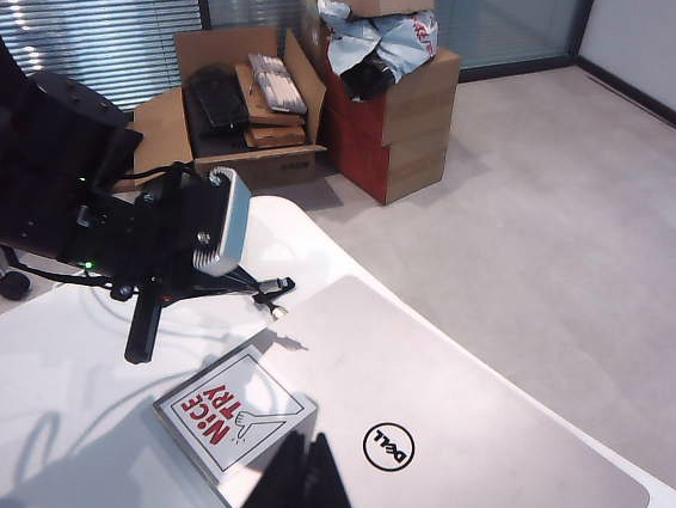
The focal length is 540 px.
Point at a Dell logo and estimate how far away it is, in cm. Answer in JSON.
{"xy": [389, 444], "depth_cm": 42.4}
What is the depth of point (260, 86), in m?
1.932
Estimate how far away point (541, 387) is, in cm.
129.7
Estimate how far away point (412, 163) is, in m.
1.814
